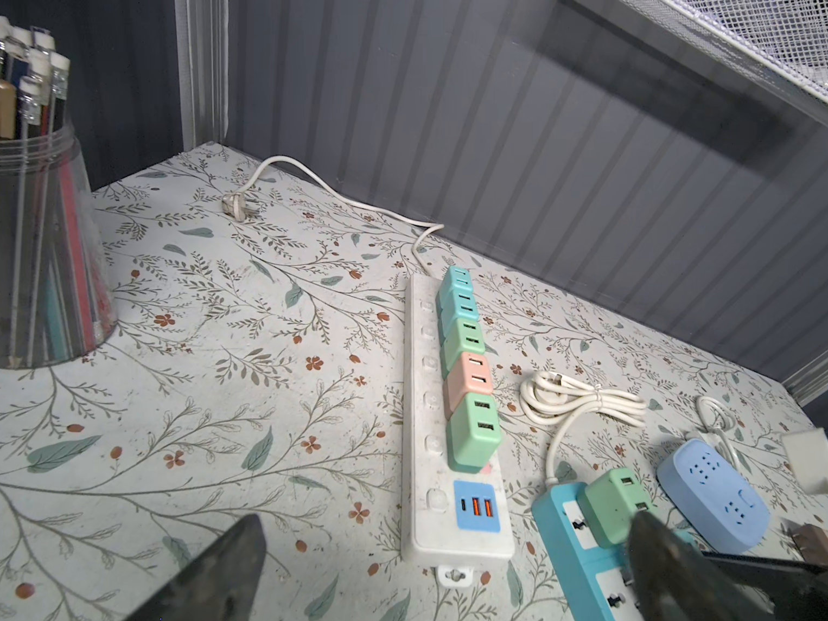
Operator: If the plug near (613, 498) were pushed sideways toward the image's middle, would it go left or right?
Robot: left
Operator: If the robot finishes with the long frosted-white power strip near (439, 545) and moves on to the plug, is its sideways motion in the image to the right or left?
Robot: right
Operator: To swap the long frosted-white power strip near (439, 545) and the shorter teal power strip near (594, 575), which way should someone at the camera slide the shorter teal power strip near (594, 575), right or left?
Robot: left
